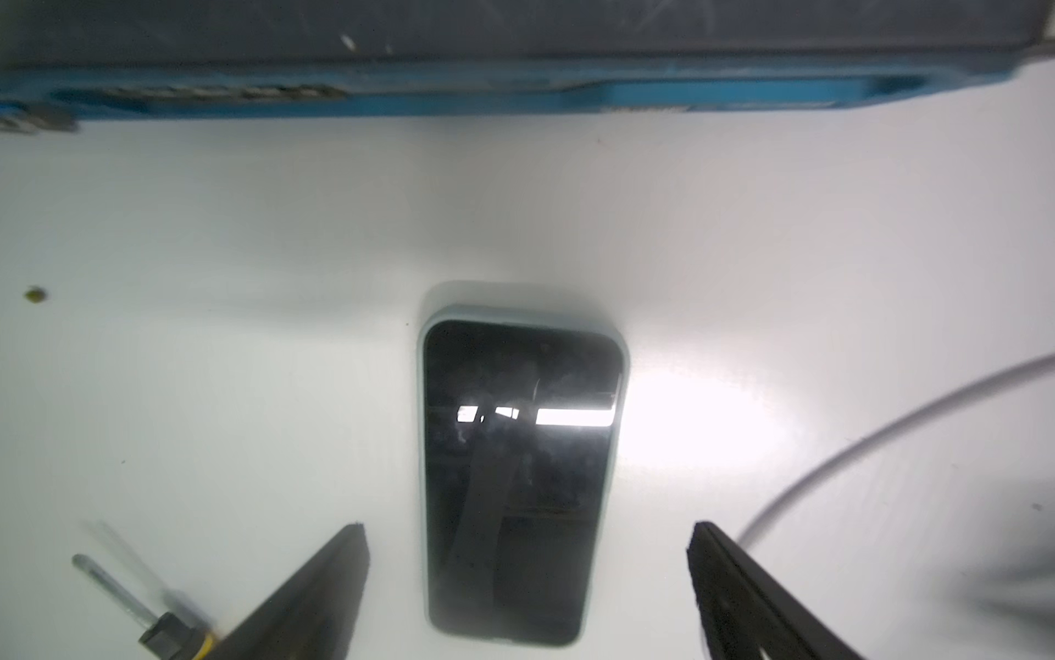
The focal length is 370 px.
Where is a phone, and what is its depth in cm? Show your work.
Position in the image: (522, 377)
Endpoints: (422, 466), (606, 487)
Size in pixels = √((606 − 422)² + (487 − 466)²) = 185 px
True size ≈ 7.2 cm
Depth = focal length × true size ÷ size in pixels = 370 × 7.2 ÷ 185 = 14.4 cm
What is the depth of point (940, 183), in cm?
11.4
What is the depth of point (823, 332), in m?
0.130
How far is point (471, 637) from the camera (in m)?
0.172
